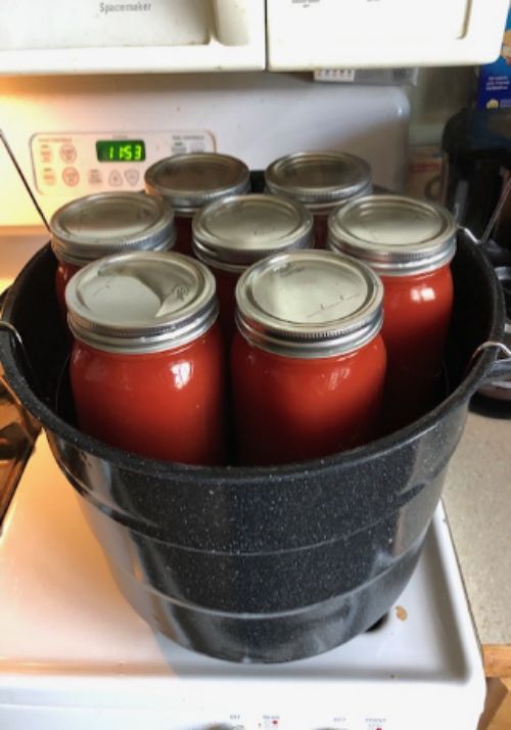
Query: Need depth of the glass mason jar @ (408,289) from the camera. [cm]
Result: 78.0 centimeters or so.
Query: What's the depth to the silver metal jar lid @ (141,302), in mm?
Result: 736 millimeters from the camera.
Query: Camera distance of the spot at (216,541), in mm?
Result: It's roughly 685 millimeters from the lens.
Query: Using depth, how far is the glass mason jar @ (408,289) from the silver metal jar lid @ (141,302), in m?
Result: Approximately 0.190 meters.
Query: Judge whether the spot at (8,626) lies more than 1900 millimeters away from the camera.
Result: nope
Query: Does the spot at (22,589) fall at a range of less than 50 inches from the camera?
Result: yep
